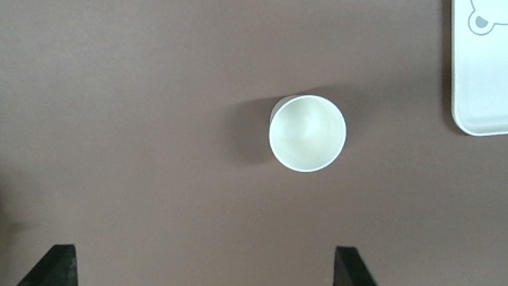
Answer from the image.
Question: The cup at (308,128) left of the gripper? Reply YES or NO.
Answer: NO.

Question: Suppose you drive the end effector forward by 20 centimeters. Would you still come up short of the cup at (308,128)? Reply YES or NO.
Answer: YES.

